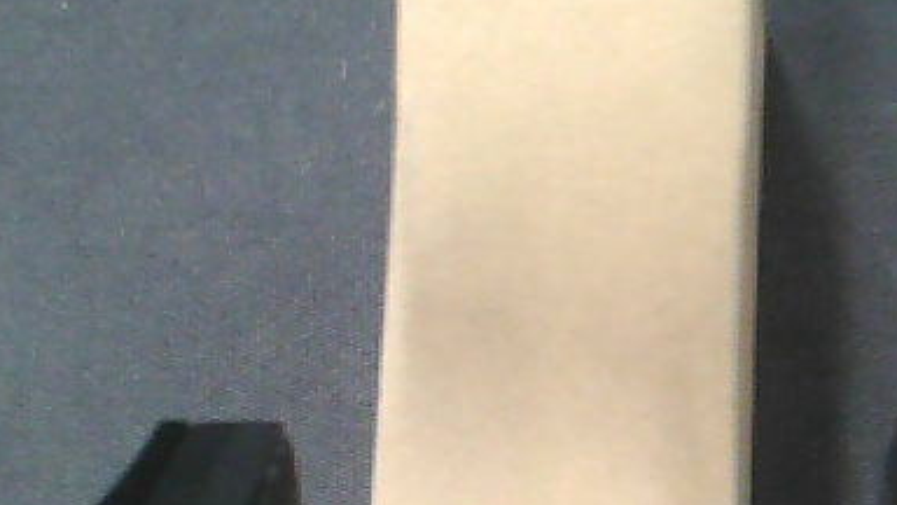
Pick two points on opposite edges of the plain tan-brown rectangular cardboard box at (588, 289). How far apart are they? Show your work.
True span ≈ 5.0 cm
Opposite edges: (388, 282), (752, 296)
Apparent span = √((752 - 388)² + (296 - 282)²) = 364 px
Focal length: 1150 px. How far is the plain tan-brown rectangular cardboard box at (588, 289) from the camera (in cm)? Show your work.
Distance = focal length × true span / apparent span = 1150 × 5.0 / 364 = 15.8 cm
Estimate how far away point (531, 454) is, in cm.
15.1
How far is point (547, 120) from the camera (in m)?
0.158
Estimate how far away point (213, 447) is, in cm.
10.3
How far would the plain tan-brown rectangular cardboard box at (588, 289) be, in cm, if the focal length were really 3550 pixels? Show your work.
Distance = focal length × true span / apparent span = 3550 × 5.0 / 364 = 48.8 cm
